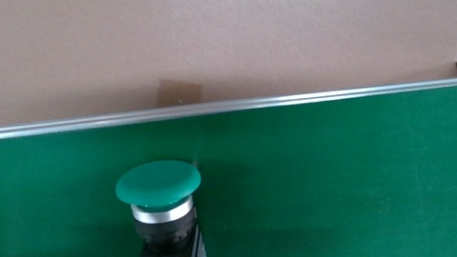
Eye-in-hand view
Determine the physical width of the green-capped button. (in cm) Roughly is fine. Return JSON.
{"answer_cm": 4}
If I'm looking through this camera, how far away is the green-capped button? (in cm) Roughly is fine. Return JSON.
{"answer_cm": 16}
